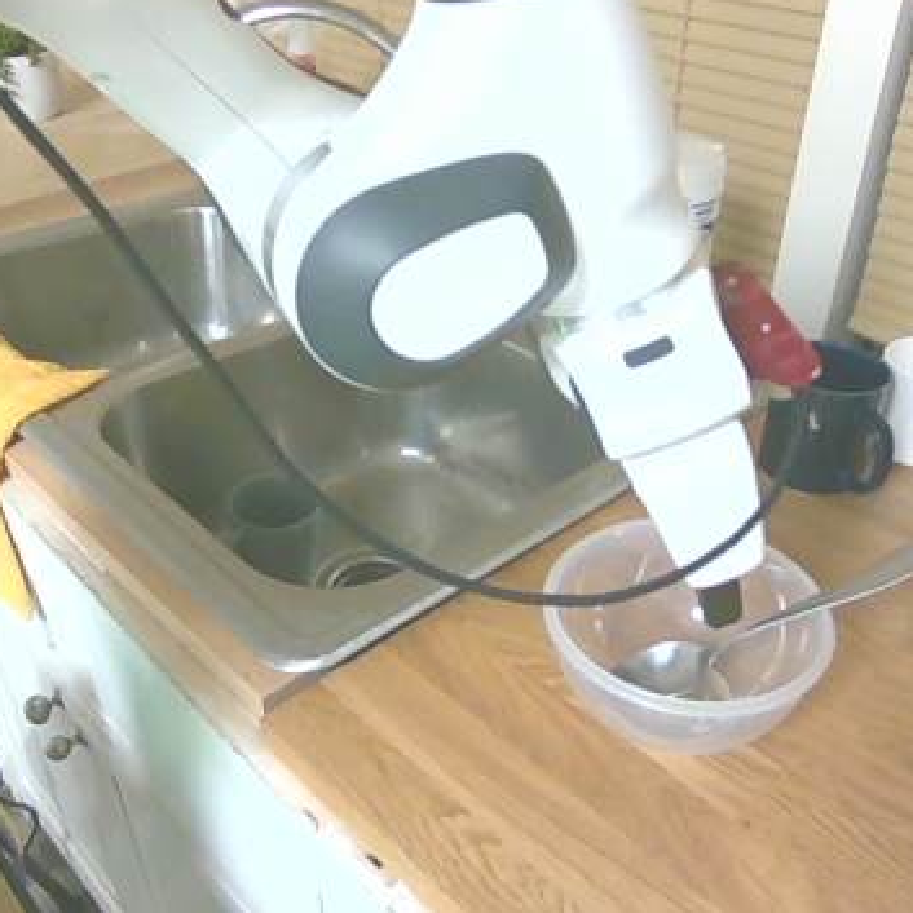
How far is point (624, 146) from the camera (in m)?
0.38
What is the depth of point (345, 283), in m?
0.36
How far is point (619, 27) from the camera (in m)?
0.36
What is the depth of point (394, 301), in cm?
36.1
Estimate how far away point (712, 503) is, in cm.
42.4
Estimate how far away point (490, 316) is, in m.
0.38
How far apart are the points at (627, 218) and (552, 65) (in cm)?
6.8
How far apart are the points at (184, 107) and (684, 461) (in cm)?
25.2
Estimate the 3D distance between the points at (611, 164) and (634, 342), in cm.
7.6
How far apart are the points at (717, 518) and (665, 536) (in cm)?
2.3
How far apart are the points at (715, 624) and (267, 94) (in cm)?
34.8
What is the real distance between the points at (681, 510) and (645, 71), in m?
0.17
